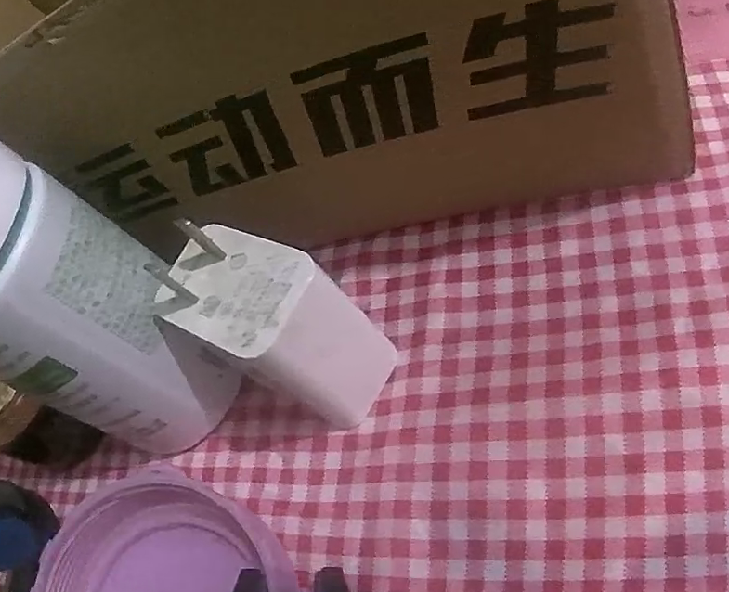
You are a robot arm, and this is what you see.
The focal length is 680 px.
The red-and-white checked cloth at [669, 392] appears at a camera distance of 14.9 centimeters.
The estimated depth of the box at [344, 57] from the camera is 14.6 centimeters.
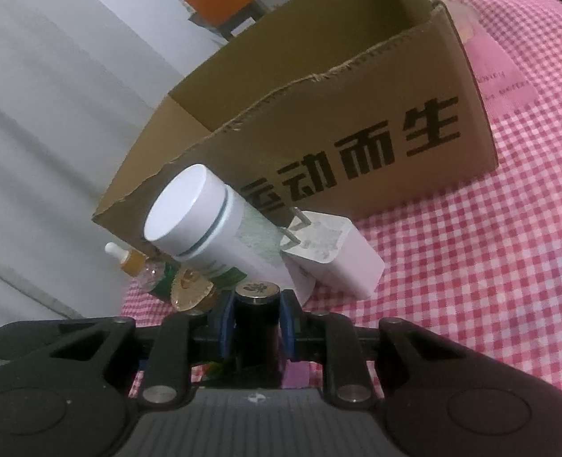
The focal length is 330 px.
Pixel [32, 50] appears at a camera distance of 92.6 centimeters.
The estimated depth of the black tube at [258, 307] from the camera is 11.3 centimeters.
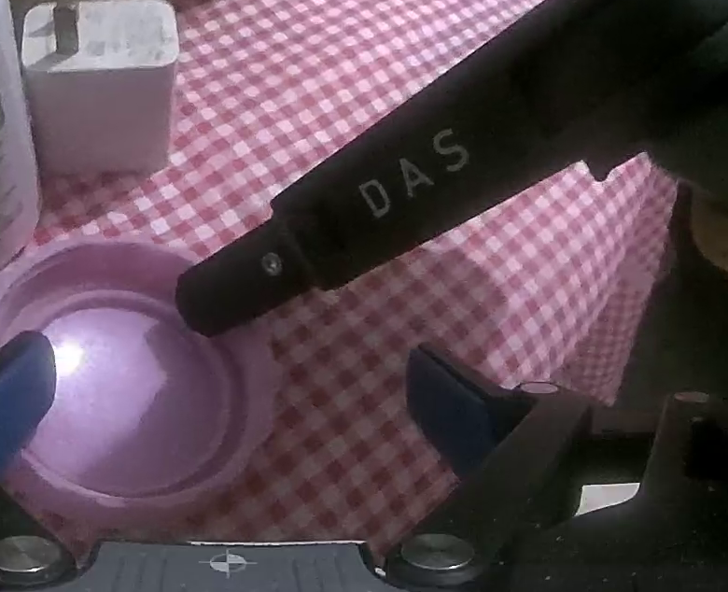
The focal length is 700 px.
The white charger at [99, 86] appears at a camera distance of 17.0 centimeters.
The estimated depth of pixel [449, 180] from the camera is 10.0 centimeters.
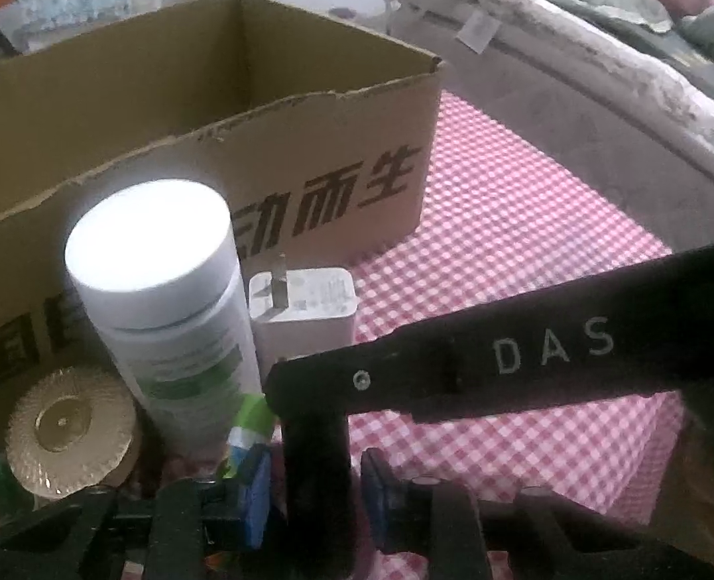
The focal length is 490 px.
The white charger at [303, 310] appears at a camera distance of 19.6 centimeters.
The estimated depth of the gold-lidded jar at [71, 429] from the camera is 15.5 centimeters.
